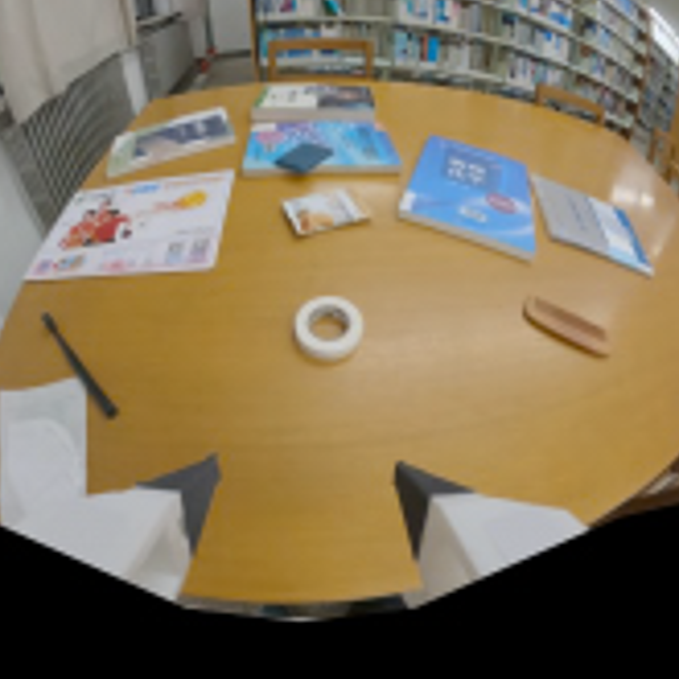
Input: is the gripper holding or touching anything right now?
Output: no, its jaws are open and empty.
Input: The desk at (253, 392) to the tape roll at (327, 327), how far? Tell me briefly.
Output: Roughly 10.3 cm.
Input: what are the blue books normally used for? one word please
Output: reading
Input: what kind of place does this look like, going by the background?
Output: a library with full shelves
